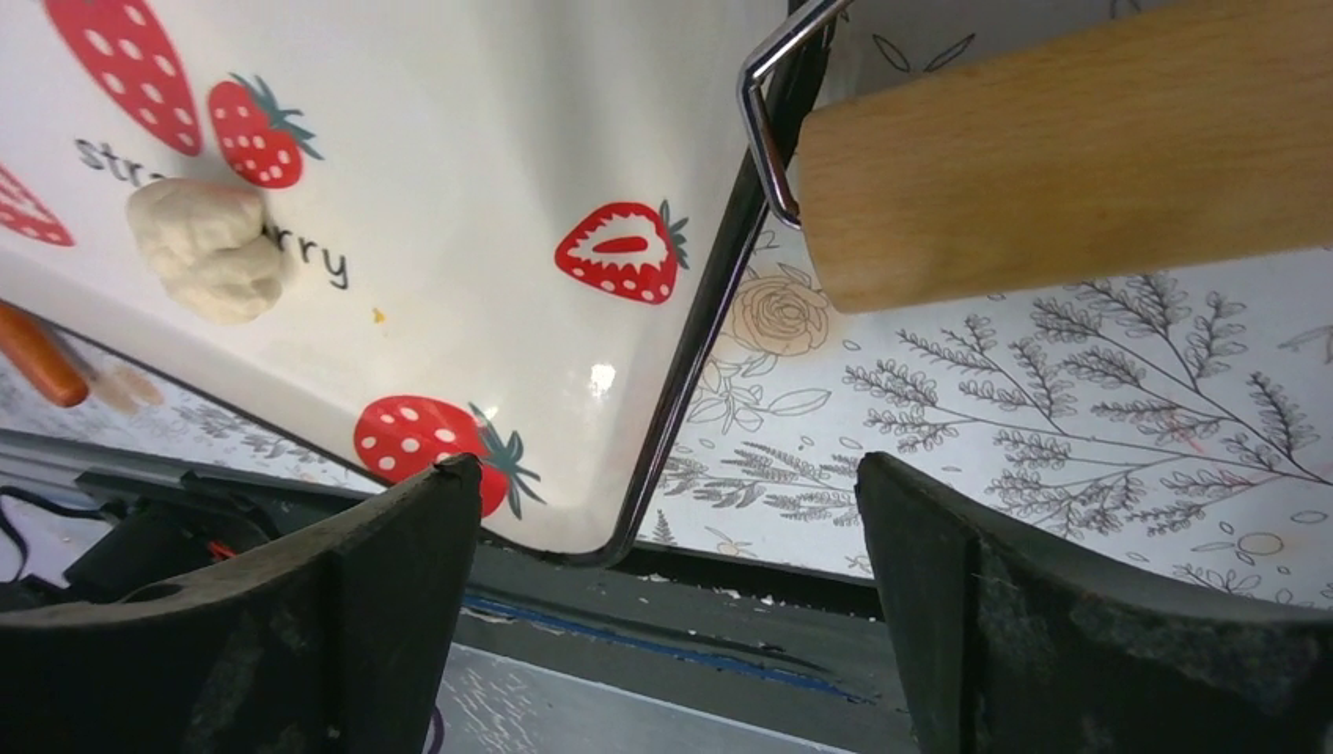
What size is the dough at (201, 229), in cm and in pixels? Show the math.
True span ≈ 4.7 cm
Edges: (183, 179), (235, 323)
Apparent span = √((235 - 183)² + (323 - 179)²) = 153 px
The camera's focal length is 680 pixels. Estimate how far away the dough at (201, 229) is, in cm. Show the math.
Distance = focal length · true span / apparent span = 680 · 4.7 / 153 = 20.9 cm
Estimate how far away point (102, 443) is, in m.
0.438
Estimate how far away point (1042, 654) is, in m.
0.076
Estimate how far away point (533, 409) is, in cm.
24.2
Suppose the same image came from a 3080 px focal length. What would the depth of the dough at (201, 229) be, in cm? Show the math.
Distance = focal length · true span / apparent span = 3080 · 4.7 / 153 = 94.6 cm
